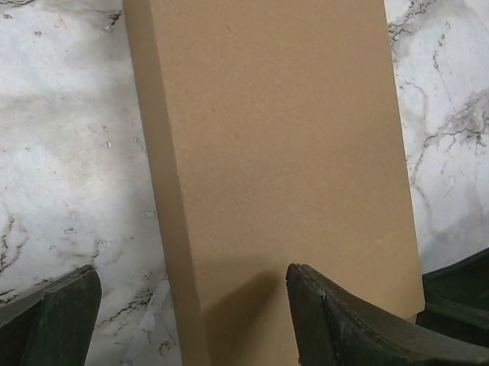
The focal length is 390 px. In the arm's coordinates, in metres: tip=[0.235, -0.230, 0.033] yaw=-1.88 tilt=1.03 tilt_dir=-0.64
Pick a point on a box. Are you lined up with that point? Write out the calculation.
Box: pixel (266, 82)
Spot straight below the gripper: (193, 273)
Offset right in the picture ≈ 0.026 m
Offset up in the picture ≈ 0.076 m
Picture right, in the arm's axes = (cos(yaw), sin(yaw)) = (cos(-1.88), sin(-1.88)) = (-0.304, -0.953)
Picture up, in the arm's axes = (-sin(yaw), cos(yaw)) = (0.953, -0.304)
Move = offset right * picture right + offset up * picture up = 0.026 * (-0.304, -0.953) + 0.076 * (0.953, -0.304) = (0.065, -0.048) m
New position = tip + move = (0.235, -0.230) + (0.065, -0.048) = (0.300, -0.278) m
Distance to move = sqrt(0.065^2 + (-0.048)^2) = 0.081 m
Lined up (within 0.02 m)? 0.081 >= 0.02, so no
